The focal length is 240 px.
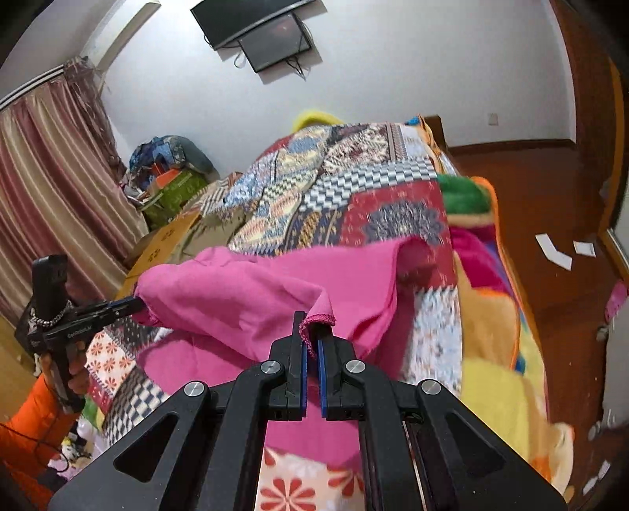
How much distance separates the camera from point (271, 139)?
5.074 feet

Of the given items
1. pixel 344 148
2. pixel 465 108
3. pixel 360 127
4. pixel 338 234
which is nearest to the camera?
pixel 338 234

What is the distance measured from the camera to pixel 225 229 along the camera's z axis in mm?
579

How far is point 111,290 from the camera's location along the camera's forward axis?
4.276 feet

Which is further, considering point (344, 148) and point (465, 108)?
point (465, 108)

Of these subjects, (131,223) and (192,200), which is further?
(131,223)

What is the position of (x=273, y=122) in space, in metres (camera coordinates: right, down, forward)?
(-0.232, -0.937, 1.444)

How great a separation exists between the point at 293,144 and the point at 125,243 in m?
1.57

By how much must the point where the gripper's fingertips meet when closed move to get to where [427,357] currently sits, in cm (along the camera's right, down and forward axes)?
(10.3, 4.8, 5.2)

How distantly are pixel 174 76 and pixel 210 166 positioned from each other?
32.81 inches

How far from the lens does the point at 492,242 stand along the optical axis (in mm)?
313

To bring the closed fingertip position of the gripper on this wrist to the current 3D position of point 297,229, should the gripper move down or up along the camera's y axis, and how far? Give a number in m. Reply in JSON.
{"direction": "up", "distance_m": 0.086}

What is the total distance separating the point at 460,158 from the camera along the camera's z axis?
131.8 centimetres

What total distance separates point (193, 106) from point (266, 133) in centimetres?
62.6

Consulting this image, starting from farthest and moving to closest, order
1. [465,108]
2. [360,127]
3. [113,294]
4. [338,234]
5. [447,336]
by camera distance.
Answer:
[113,294]
[465,108]
[360,127]
[338,234]
[447,336]

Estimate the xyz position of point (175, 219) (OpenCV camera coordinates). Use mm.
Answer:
(-694, -219, 1137)

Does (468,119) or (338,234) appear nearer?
(338,234)

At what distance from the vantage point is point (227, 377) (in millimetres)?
203

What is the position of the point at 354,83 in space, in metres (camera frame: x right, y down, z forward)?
(0.283, -1.075, 1.171)

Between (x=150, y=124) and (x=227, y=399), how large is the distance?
227.3 cm

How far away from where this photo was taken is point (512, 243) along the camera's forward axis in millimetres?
760

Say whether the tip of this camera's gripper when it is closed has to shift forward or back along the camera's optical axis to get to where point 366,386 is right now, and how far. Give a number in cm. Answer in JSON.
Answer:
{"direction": "back", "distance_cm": 6.0}

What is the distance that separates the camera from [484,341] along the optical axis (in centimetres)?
19.2

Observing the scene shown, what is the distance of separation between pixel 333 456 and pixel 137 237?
2.02 metres

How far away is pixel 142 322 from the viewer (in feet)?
0.84

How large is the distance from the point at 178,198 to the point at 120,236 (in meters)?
0.58

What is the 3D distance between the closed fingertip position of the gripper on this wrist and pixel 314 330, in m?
0.02
